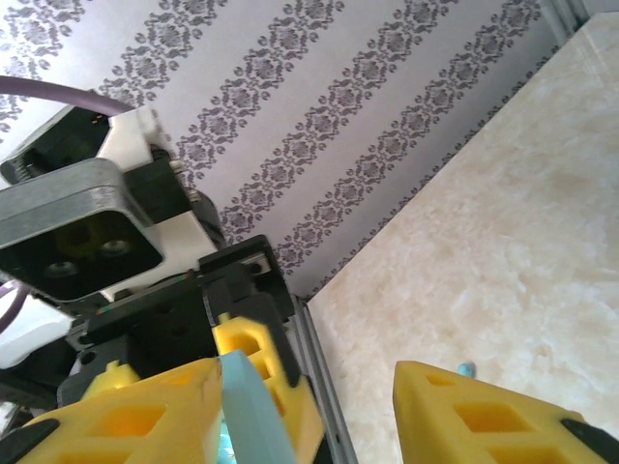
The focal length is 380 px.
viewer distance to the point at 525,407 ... 6.7 cm.
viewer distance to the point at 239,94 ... 62.4 cm.
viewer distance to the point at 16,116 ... 57.1 cm.
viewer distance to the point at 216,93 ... 61.6 cm.
